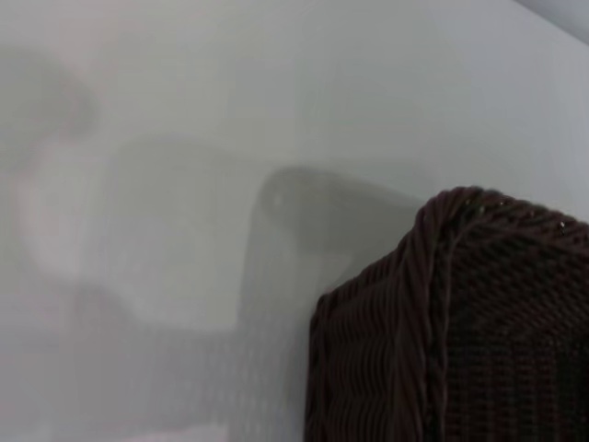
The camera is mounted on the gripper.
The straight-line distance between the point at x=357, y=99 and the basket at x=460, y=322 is 153 mm.
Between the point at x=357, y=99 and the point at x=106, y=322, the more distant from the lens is the point at x=357, y=99.
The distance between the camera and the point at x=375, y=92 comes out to 370 mm.
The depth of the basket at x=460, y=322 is 342 mm.
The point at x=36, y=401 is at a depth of 234 mm.
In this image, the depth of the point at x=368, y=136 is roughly 358 mm.
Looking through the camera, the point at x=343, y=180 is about 340 mm away.
